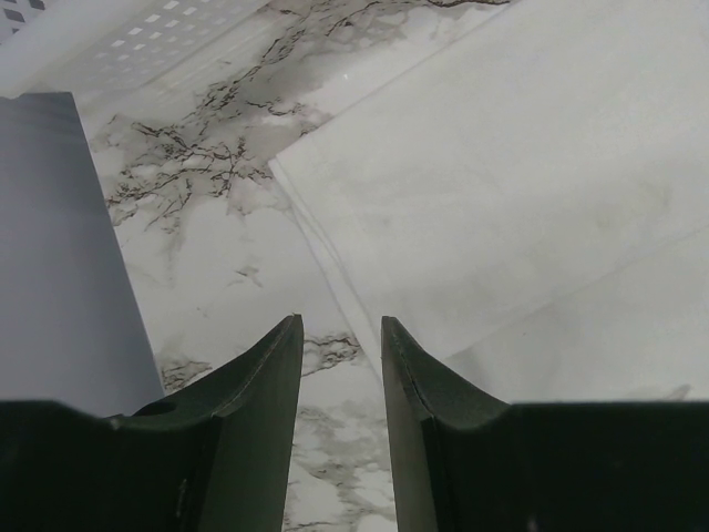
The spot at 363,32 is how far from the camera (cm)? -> around 21.5 cm
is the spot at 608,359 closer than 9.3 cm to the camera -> no
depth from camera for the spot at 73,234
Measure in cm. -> around 29.4 cm
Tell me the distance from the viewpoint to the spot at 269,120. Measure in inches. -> around 9.3 in
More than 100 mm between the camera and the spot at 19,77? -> yes
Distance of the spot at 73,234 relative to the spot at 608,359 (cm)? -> around 33.1 cm
